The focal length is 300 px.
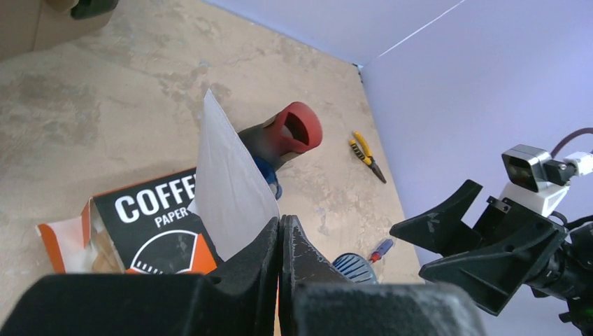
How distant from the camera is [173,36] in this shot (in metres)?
0.48

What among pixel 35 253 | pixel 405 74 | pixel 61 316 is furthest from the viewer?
pixel 405 74

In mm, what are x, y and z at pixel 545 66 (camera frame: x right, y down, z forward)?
(549, -234, 666)

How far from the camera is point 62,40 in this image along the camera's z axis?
0.36 m

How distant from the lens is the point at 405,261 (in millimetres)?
765

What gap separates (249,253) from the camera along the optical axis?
9.4 cm

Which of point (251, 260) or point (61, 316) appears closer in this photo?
point (61, 316)

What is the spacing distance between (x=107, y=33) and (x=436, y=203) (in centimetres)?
81.6

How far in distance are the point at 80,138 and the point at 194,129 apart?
0.486 feet

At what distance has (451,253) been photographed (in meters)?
0.35

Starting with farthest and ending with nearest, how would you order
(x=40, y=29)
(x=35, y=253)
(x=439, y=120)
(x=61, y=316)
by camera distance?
(x=439, y=120) > (x=40, y=29) > (x=35, y=253) > (x=61, y=316)

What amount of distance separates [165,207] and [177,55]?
0.27 m

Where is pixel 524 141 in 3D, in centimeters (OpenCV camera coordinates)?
(52.0, -6.9, 69.1)

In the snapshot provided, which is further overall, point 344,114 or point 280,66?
point 344,114

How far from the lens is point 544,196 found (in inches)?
11.76

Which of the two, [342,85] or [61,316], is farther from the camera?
[342,85]

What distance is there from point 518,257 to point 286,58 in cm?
58.4

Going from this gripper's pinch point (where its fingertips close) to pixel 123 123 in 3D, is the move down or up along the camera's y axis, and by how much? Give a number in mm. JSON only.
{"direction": "up", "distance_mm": 85}

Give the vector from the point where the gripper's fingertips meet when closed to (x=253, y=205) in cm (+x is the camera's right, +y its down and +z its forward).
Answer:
(-1.9, -0.4, 2.5)

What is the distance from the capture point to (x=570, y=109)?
636 mm

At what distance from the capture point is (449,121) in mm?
807

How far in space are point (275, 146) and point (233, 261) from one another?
35.0cm

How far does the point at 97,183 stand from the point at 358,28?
0.71 meters

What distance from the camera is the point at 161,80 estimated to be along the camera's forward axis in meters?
0.44

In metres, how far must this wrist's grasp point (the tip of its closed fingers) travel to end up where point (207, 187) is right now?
0.06

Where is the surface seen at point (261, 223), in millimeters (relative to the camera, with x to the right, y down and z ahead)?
(-22, 30, 169)

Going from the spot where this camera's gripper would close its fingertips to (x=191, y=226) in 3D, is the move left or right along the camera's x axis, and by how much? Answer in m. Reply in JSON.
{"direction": "left", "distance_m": 0.120}
